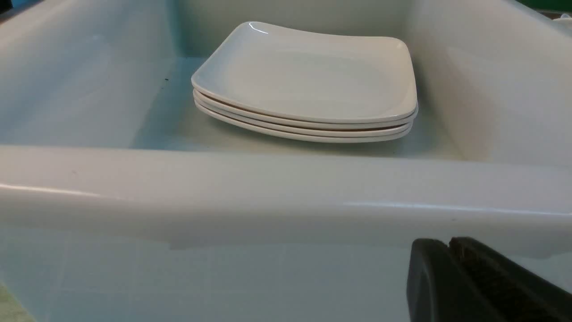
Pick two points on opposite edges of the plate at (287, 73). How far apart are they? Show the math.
Real span ≈ 23.0 cm
Opposite edges: (205, 62), (415, 86)
Span in pixels = √((415 − 205)² + (86 − 62)²) = 211 px
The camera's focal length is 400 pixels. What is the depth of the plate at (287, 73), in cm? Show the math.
Depth = focal length × real span / span in pixels = 400 × 23.0 / 211 = 43.6 cm
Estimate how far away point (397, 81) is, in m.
0.45
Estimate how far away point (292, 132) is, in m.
0.39
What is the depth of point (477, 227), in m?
0.15
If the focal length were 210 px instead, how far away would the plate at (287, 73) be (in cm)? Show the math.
Depth = focal length × real span / span in pixels = 210 × 23.0 / 211 = 22.9 cm
